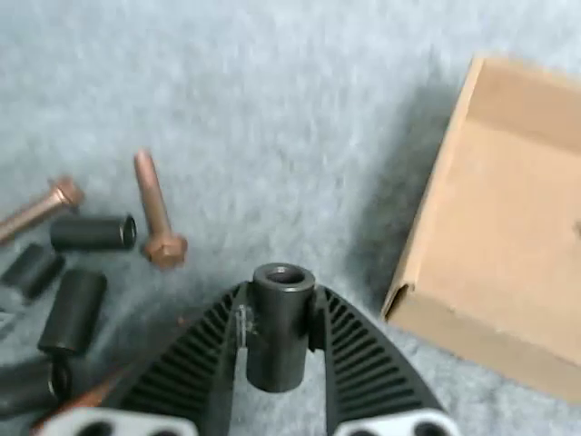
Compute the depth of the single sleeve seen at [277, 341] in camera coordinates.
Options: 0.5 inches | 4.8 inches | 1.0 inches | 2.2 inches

4.8 inches

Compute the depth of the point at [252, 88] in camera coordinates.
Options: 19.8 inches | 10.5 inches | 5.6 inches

10.5 inches

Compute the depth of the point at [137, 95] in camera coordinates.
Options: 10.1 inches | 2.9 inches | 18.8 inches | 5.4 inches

10.1 inches

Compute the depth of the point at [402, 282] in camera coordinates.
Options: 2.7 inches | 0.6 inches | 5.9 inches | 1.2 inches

5.9 inches

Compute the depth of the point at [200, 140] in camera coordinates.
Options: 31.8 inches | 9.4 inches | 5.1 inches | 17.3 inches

9.4 inches

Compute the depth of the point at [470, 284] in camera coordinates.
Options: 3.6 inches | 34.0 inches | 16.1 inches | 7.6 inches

7.6 inches

